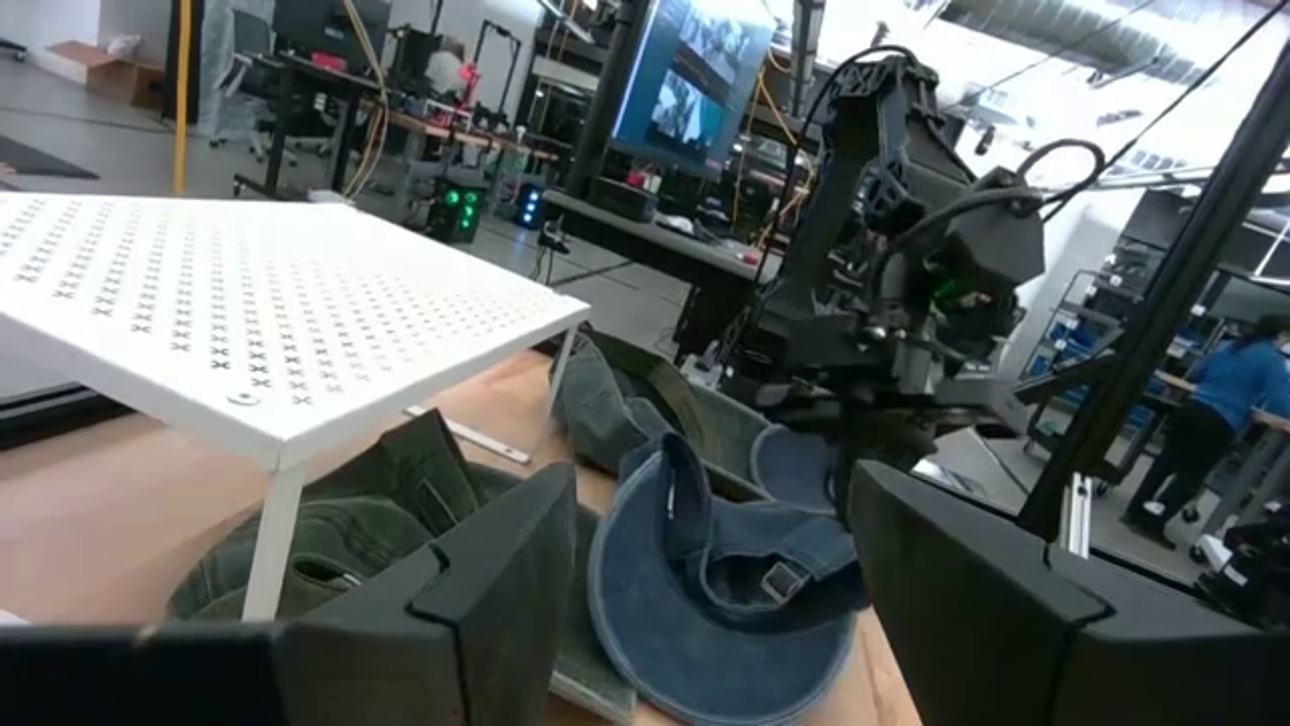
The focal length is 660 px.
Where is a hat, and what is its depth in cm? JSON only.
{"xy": [754, 628], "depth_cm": 37.4}
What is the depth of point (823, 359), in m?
0.433
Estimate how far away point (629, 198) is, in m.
1.216
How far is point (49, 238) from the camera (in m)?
0.255
